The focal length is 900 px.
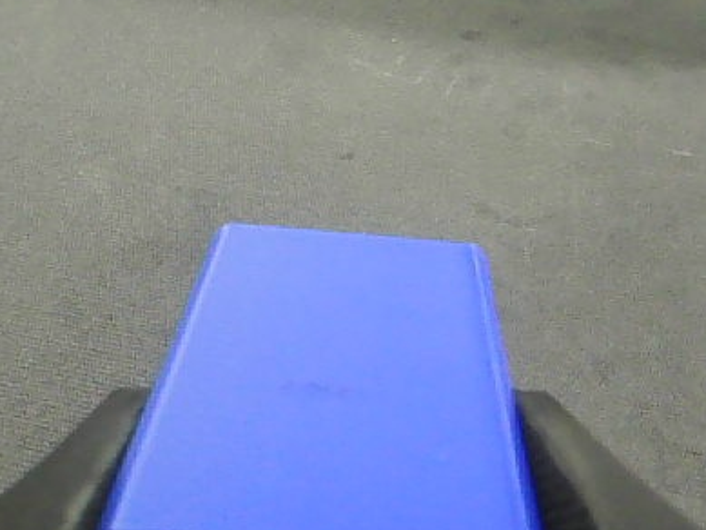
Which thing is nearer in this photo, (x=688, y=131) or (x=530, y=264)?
(x=530, y=264)

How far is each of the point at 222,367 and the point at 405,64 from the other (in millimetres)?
457

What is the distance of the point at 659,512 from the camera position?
9.5 cm

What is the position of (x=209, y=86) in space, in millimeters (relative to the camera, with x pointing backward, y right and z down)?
(-517, -83, -104)

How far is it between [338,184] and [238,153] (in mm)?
58

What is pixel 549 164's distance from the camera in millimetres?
488

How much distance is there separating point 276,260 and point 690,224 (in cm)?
36.9

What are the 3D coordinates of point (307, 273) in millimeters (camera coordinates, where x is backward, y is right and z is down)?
(-139, -7, 1)

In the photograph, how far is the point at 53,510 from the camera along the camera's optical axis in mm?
92

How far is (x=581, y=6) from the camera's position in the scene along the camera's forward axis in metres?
0.616

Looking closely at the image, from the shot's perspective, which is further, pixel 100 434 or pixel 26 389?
pixel 26 389

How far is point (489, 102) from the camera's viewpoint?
1.730 feet

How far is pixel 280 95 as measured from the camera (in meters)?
0.517

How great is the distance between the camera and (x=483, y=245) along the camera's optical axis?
440 mm

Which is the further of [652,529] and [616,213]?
[616,213]

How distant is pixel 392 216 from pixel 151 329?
0.134 meters

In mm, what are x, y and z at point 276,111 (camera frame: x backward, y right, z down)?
(-505, -43, -87)

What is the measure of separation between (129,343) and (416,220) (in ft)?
0.505

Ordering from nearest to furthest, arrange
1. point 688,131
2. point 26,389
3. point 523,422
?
1. point 523,422
2. point 26,389
3. point 688,131

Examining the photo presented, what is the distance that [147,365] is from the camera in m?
0.373

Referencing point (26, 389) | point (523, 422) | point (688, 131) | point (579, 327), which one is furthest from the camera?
point (688, 131)

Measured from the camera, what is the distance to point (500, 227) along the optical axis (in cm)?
45.0

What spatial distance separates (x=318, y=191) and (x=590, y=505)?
0.373m
